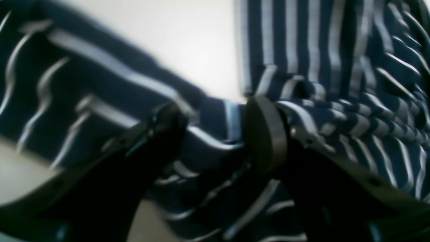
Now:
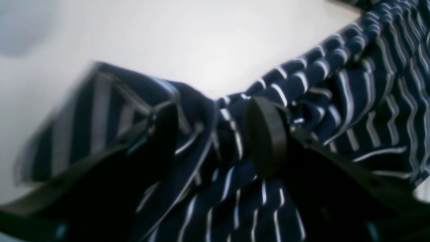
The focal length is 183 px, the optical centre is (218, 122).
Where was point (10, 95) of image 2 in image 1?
out of view
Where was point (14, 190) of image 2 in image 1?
out of view
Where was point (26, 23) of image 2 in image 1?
out of view
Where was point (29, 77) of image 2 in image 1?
out of view
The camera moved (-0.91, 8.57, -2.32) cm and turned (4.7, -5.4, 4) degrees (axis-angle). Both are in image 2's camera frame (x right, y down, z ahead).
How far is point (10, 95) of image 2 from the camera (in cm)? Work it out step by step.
Match in image 1: out of view, so can't triangulate
Depth ≈ 16.2 cm
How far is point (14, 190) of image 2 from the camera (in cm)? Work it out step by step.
Match in image 1: out of view, so can't triangulate
Depth ≈ 16.0 cm
